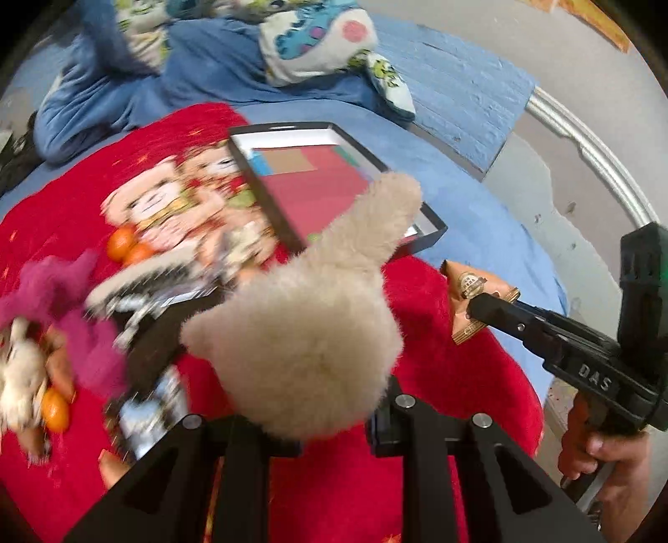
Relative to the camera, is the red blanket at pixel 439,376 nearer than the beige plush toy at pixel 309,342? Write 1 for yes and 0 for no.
0
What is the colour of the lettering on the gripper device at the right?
White
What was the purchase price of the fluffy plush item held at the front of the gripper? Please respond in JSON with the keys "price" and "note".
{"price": null, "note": "The purchase price cannot be determined from the photo."}
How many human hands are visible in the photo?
One human hand is visible.
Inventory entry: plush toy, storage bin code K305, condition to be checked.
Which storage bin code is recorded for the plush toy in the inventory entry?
The recorded storage bin code is K305.
